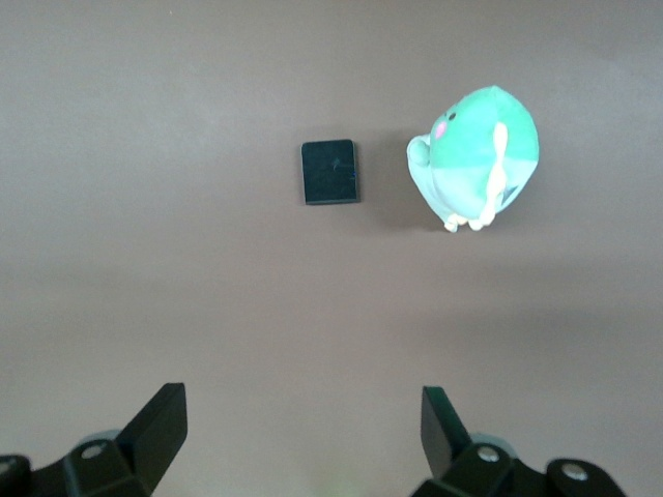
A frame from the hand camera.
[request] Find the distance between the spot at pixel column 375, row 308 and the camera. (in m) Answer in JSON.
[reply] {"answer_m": 0.578}
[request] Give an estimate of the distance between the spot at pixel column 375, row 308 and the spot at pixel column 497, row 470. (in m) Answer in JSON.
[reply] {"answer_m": 0.482}
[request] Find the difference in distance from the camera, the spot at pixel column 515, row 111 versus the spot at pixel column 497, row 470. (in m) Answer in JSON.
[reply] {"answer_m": 0.278}
